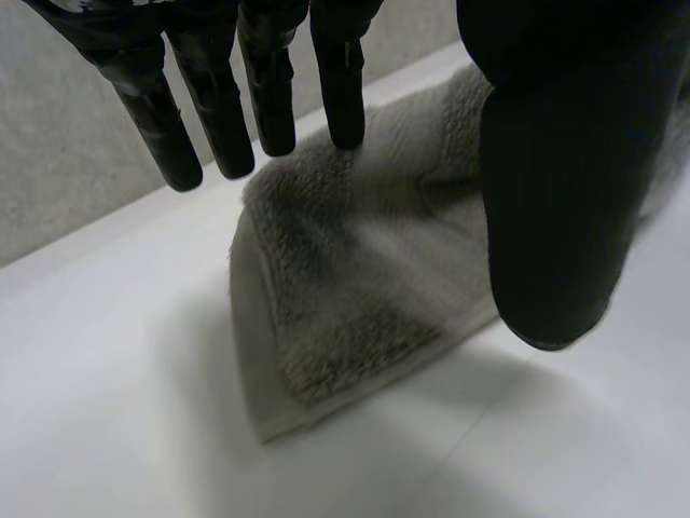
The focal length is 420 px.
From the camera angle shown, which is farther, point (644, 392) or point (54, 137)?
point (54, 137)

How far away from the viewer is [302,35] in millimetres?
635

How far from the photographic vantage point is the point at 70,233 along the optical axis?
506mm

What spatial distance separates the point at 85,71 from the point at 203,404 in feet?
1.48

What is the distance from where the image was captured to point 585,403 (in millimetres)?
182

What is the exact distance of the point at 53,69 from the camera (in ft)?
1.53

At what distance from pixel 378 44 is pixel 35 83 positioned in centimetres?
51.1

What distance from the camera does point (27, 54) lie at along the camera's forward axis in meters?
0.45

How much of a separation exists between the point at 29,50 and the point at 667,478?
62.6 centimetres

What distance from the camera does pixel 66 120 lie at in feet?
1.58

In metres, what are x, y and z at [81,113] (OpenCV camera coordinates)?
(-0.309, -0.174, 0.490)

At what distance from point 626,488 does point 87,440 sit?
0.25 metres

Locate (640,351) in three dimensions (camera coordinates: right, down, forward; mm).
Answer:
(139, 42, 197)

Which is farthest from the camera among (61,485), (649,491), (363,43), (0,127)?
(363,43)

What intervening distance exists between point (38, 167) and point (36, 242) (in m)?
0.09

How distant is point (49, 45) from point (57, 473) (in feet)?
1.51

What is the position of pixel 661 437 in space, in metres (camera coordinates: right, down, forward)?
(0.124, 0.069, 0.166)

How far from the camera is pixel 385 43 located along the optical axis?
0.73 meters

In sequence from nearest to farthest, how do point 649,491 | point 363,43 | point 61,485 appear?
point 649,491
point 61,485
point 363,43

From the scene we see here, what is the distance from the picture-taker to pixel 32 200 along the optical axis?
47.9cm

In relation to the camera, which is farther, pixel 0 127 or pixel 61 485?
pixel 0 127

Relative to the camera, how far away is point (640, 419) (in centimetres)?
17.2

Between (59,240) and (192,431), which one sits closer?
(192,431)
